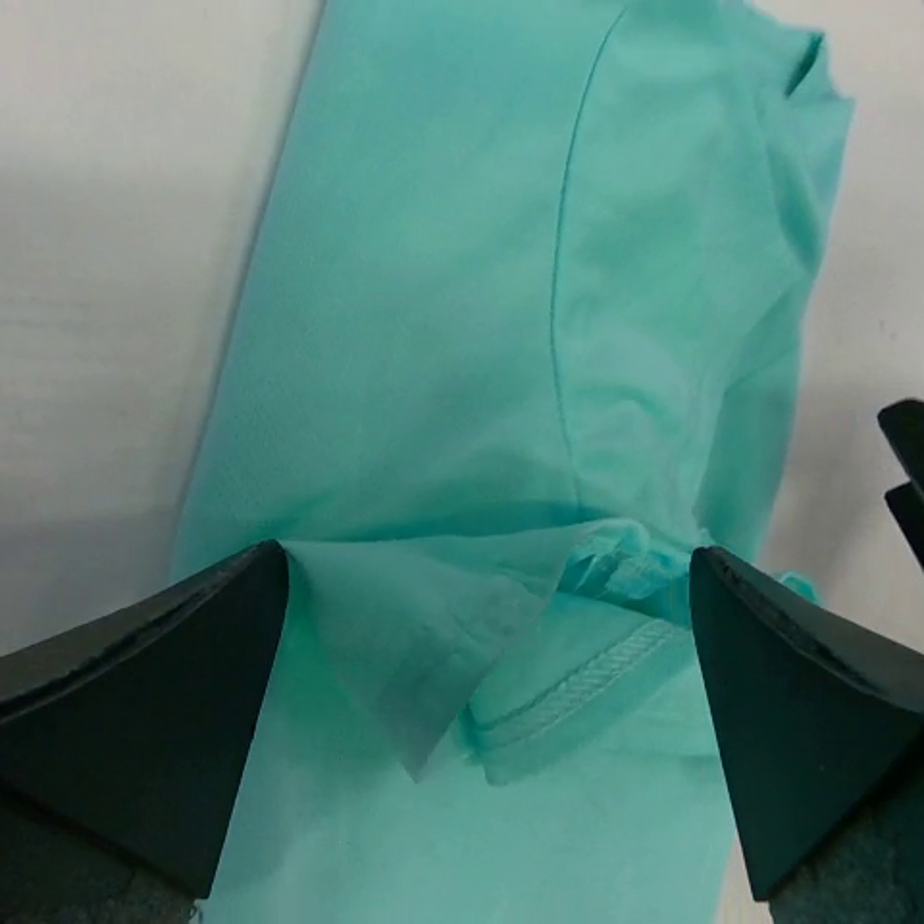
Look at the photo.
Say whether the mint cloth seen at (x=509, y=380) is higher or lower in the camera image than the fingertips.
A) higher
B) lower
A
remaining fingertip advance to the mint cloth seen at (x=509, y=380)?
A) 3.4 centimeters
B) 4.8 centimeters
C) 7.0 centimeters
C
